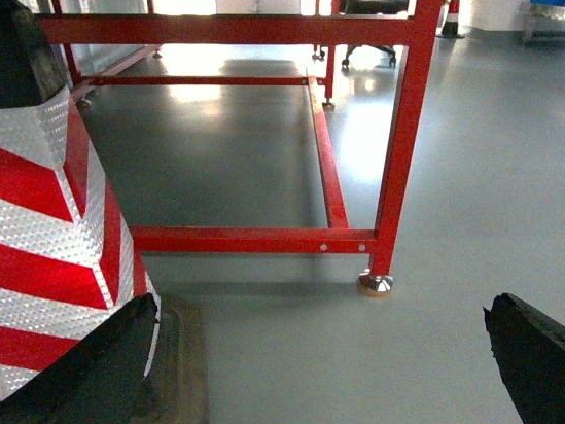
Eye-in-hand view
Input: Give me the depth of pixel (30, 116).
1: 9.0 cm
2: 43.5 cm
3: 19.8 cm
Output: 2: 43.5 cm
Input: Compute the depth of pixel (308, 202) in camera coordinates.
1: 125.5 cm
2: 64.0 cm
Output: 1: 125.5 cm
Input: Which one is closer up, the cone at pixel (39, 235) or pixel (320, 328)?
1: the cone at pixel (39, 235)
2: pixel (320, 328)
Output: 1: the cone at pixel (39, 235)
Input: What's the camera's distance to pixel (113, 212)?
1: 13.4 cm
2: 61.2 cm
3: 130.9 cm
4: 28.6 cm
Output: 2: 61.2 cm
